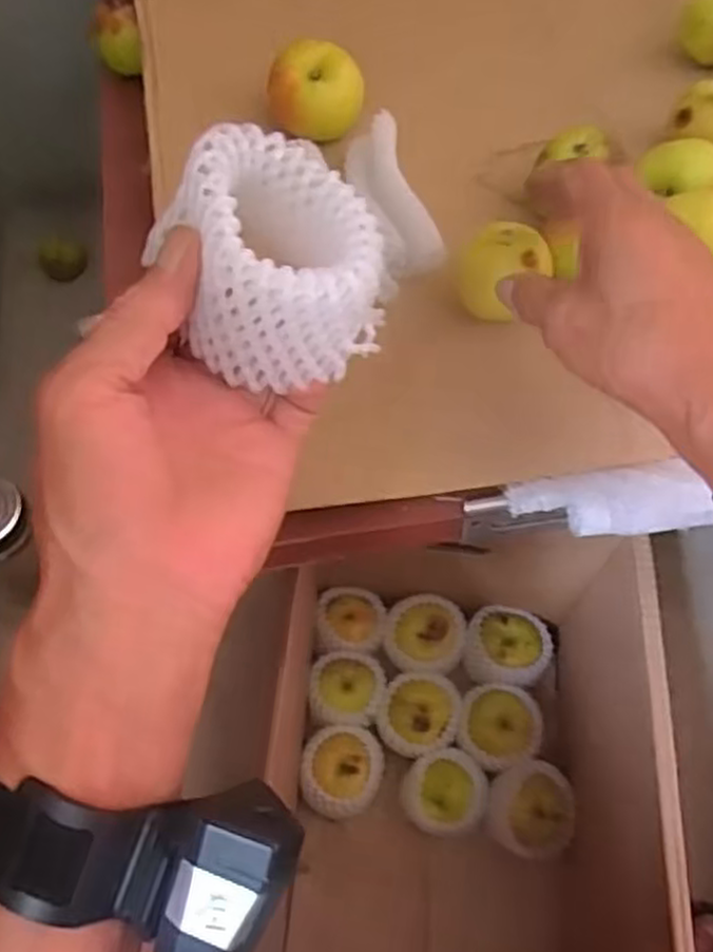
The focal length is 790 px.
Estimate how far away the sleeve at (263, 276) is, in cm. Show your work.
Edges: (253, 124), (253, 393)
Actual size: about 9.3 cm
Size in the image = 393 - 124 = 269 px
Depth = focal length * actual size / size in the image = 790 * 9.3 / 269 = 27.3 cm
